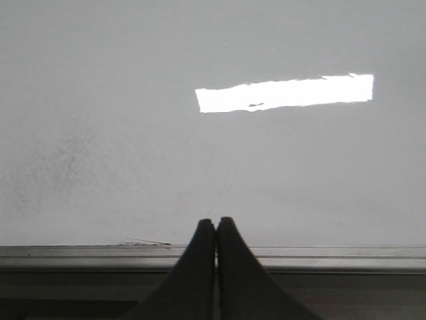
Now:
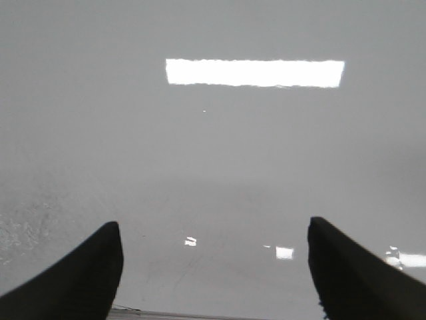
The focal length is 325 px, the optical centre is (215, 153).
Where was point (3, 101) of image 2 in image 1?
[33, 61]
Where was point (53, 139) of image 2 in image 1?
[79, 89]
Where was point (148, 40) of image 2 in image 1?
out of view
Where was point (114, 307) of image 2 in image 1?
[142, 242]
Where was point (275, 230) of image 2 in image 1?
[311, 150]
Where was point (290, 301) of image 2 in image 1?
[336, 223]
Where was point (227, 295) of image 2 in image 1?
[264, 222]
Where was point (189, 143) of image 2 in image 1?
[212, 77]
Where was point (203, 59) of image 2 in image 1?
out of view
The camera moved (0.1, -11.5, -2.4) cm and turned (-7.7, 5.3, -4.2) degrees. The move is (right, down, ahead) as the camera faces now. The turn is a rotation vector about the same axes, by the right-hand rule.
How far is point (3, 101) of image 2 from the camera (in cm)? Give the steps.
In image 1: (33, 61)
Lens distortion: small
Corrected for the turn = (33, 61) rotated by (7.7, -5.3, 4.2) degrees = (-10, -12)
Parallax in y = -12 - 101 = -113 px
Pixels from centre = -12 - 153 = -165 px
Depth = (focal length * move down - pixels from centre * move ahead) / parallax = (325 * (-11.5) - (-165) * (-2.4)) / (-113) = (-3737.5 - 396) / (-113) = -4133.5 / (-113) = 36.6 cm
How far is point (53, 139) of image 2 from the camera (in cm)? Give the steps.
In image 1: (79, 89)
Lens distortion: small
Corrected for the turn = (79, 89) rotated by (7.7, -5.3, 4.2) degrees = (43, 26)
Parallax in y = 26 - 139 = -113 px
Pixels from centre = 26 - 153 = -127 px
Depth = (focal length * move down - pixels from centre * move ahead) / parallax = (325 * (-11.5) - (-127) * (-2.4)) / (-113) = (-3737.5 - 304.8) / (-113) = -4042.3 / (-113) = 35.8 cm
